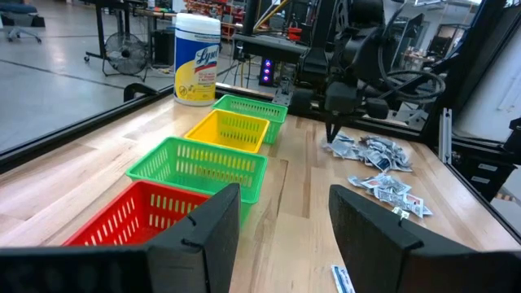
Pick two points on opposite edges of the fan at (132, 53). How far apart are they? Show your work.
Real size ≈ 50.9 cm
Endpoints: (106, 53), (147, 53)
Apparent size = 147 - 106 = 41 px
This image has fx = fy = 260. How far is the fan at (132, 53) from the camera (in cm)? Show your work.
Distance from the camera = focal length × real size / apparent size = 260 × 50.9 / 41 = 322.8 cm
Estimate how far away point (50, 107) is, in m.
2.223
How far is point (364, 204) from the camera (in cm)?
8.4
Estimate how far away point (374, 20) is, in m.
0.402
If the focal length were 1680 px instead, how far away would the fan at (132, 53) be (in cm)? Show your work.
Distance from the camera = focal length × real size / apparent size = 1680 × 50.9 / 41 = 2085.7 cm
